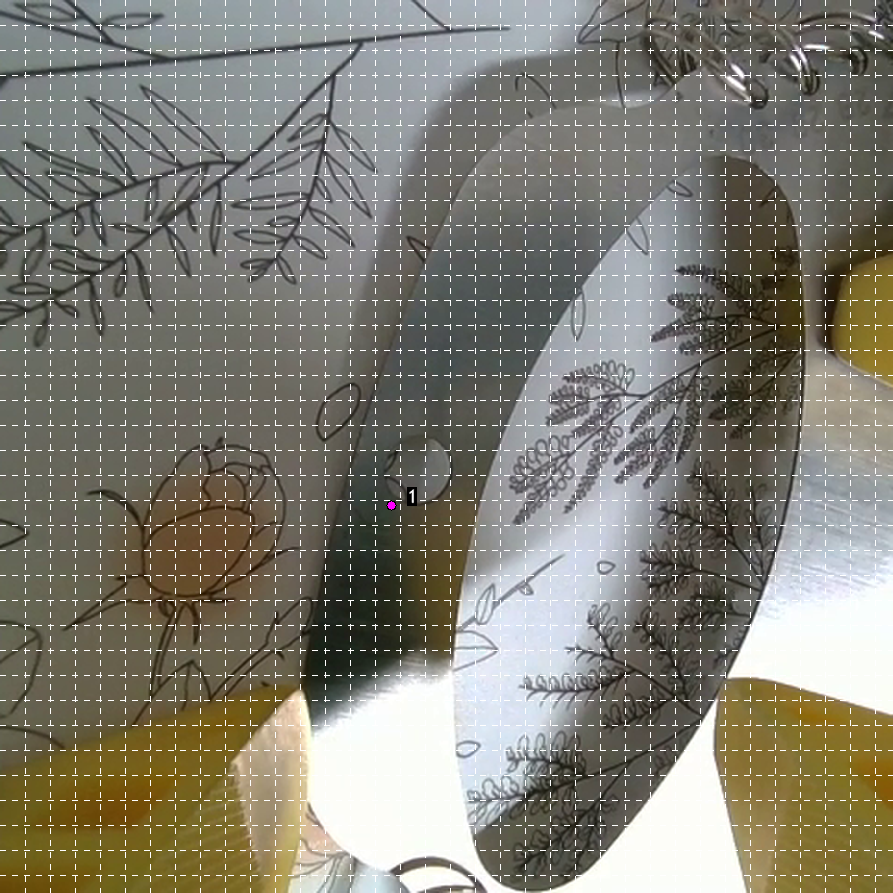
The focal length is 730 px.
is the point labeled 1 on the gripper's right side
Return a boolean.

False

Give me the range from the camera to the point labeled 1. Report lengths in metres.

0.100

